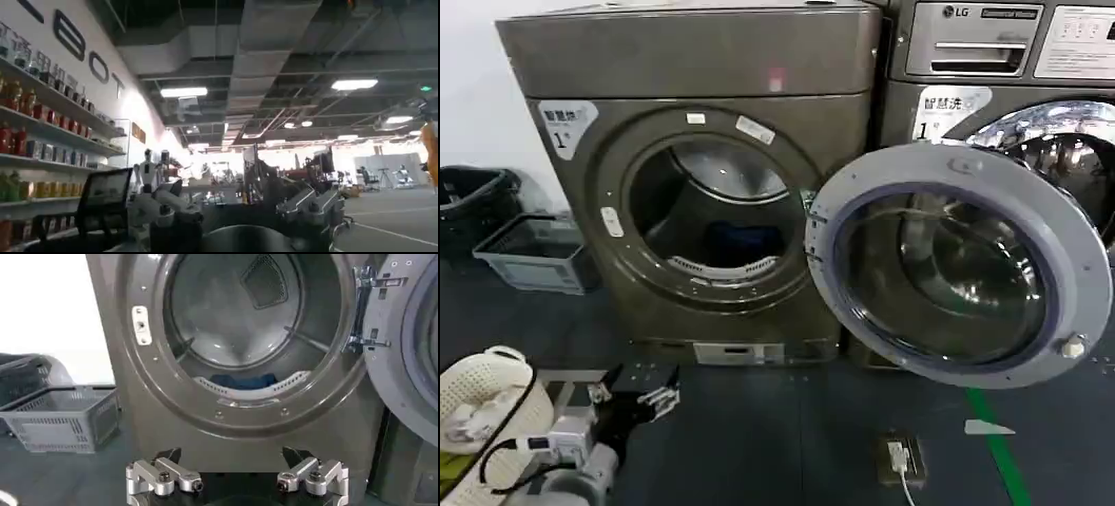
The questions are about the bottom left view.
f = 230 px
### Does point x=91, y=400 fall at a range of less than 46 cm from the camera? Write 1 for yes and 0 for no.
0

